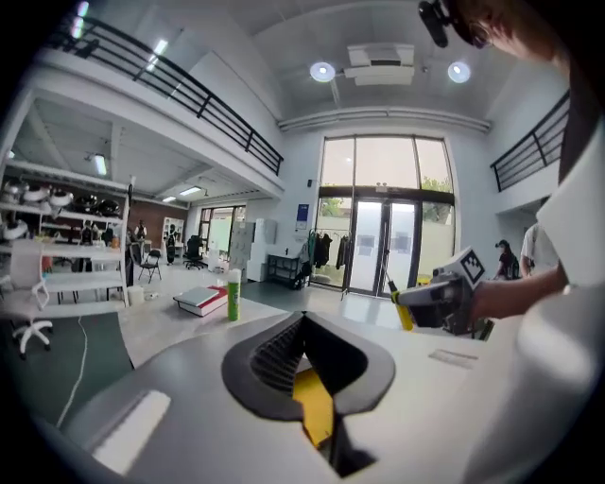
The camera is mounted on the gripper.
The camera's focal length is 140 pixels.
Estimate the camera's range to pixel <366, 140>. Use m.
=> Pixel <366, 140> appears at a camera distance of 3.33 meters.
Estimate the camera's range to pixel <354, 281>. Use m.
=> Pixel <354, 281> appears at a camera distance of 3.33 meters.
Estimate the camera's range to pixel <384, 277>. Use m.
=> Pixel <384, 277> appears at a camera distance of 3.05 meters.
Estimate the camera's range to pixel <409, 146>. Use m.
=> Pixel <409, 146> appears at a camera distance of 2.85 meters.
